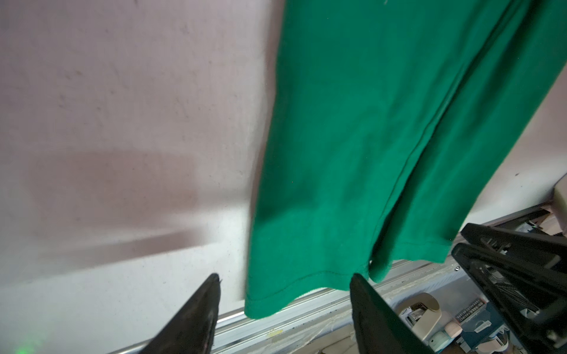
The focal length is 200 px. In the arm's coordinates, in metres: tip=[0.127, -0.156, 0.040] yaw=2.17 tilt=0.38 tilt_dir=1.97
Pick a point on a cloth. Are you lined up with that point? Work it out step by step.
Cloth: at (412, 86)
Where the gripper would land: (263, 239)
Gap right in the picture ≈ 0.077 m
Gap up in the picture ≈ 0.077 m
Picture right, in the arm's axes = (cos(yaw), sin(yaw)) = (cos(2.17), sin(2.17)) = (-0.564, 0.826)
Picture up, in the arm's axes = (-sin(yaw), cos(yaw)) = (-0.826, -0.564)
Move = gap right * picture right + gap up * picture up = 0.077 * (-0.564, 0.826) + 0.077 * (-0.826, -0.564) = (-0.107, 0.020) m
Goal = tip + move = (0.127, -0.156) + (-0.107, 0.020) = (0.020, -0.136) m
Distance to move = sqrt((-0.107)^2 + 0.020^2) = 0.109 m
Lined up (within 0.02 m)? 0.109 >= 0.02, so no
